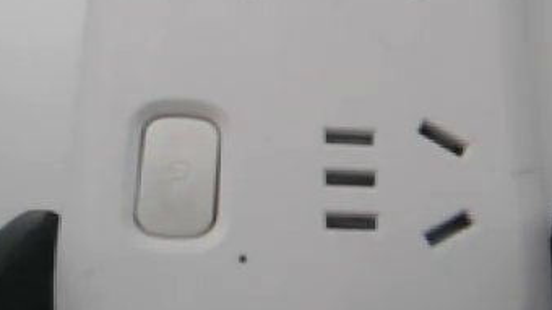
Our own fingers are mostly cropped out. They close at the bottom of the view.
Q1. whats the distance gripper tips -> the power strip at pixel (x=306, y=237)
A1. 0.016 m.

